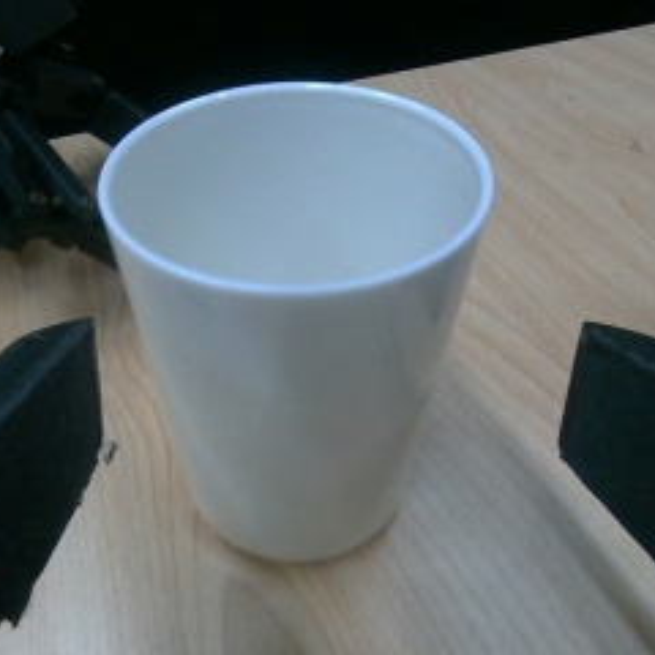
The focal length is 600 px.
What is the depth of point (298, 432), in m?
0.11
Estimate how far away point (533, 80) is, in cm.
38.2
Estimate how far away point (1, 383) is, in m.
0.07
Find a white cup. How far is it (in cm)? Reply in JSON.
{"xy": [296, 195], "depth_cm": 15.0}
